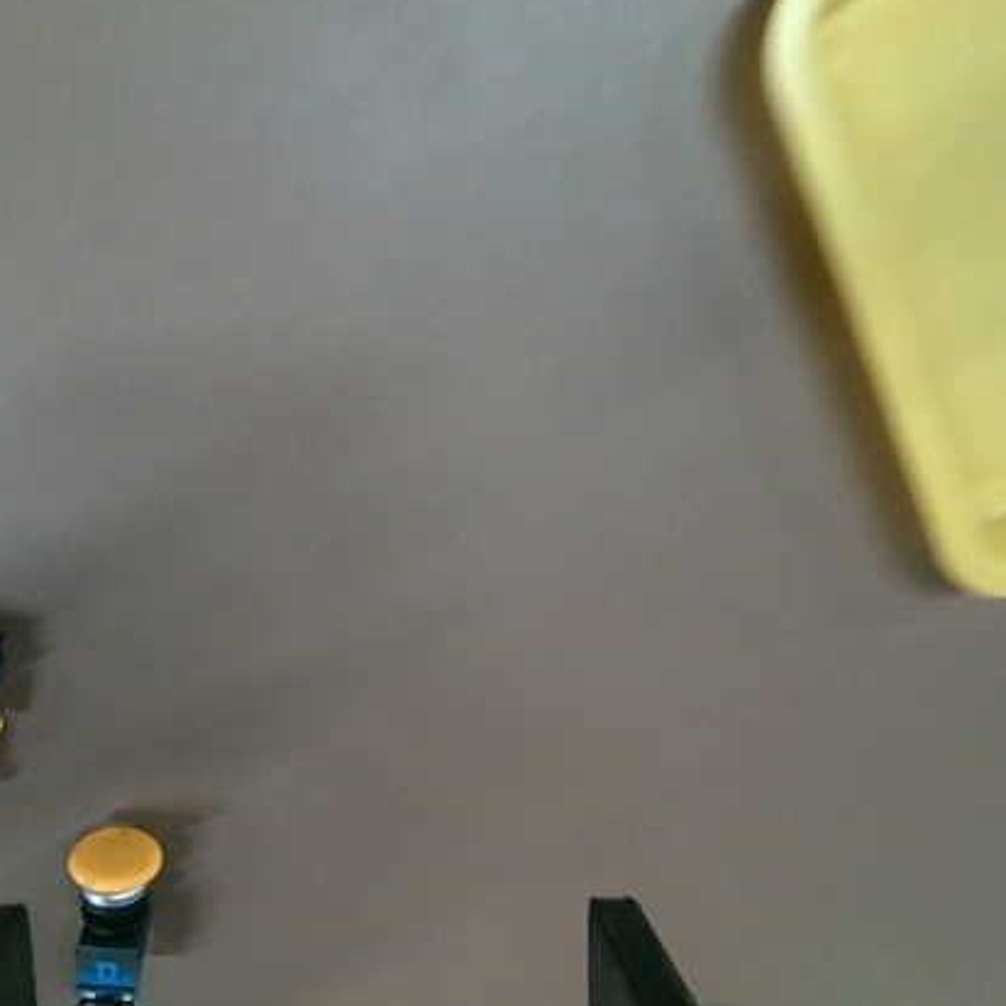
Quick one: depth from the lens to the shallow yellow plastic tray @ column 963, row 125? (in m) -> Approximately 0.351 metres
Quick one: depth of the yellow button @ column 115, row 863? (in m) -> Approximately 0.401 metres
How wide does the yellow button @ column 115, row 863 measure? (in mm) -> Approximately 39 millimetres
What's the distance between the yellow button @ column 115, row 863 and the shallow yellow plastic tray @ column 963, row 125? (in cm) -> Approximately 44.3 centimetres
